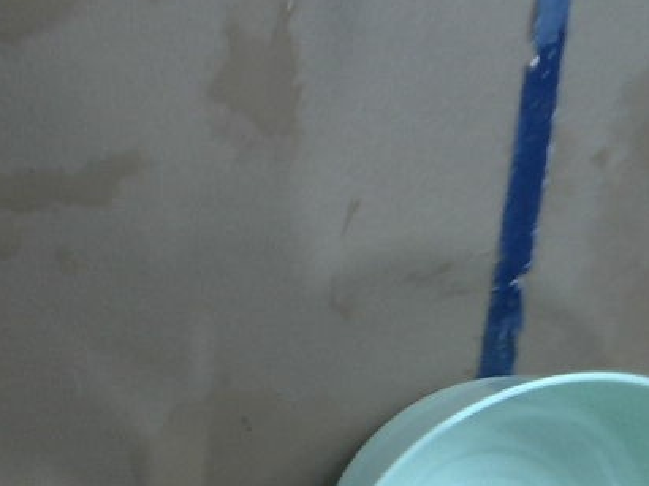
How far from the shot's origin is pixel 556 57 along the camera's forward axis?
196 mm

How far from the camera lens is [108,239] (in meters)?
0.175

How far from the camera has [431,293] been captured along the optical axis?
0.194m

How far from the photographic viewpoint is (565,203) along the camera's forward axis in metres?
0.200

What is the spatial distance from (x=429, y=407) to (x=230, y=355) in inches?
1.99

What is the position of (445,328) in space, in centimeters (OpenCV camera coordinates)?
(3.2, 2.3, 19.5)

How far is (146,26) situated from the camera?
17.3 cm

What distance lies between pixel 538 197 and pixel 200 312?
0.307 feet

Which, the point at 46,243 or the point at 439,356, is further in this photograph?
the point at 439,356

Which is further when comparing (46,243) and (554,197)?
(554,197)

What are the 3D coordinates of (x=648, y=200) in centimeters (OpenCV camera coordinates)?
(8.8, -1.2, 20.5)

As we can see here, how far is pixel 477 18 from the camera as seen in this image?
191 mm

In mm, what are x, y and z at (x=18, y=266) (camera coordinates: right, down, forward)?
(-72, 6, 171)

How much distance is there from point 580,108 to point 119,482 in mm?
153

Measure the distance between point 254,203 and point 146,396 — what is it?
0.055 metres

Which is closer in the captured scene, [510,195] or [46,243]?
[46,243]

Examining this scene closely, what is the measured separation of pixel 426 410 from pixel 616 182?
82 millimetres

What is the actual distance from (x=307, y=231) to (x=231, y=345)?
0.034 meters

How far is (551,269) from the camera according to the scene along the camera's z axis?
200mm

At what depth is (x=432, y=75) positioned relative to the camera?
0.189 metres

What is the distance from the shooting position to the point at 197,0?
17.6cm
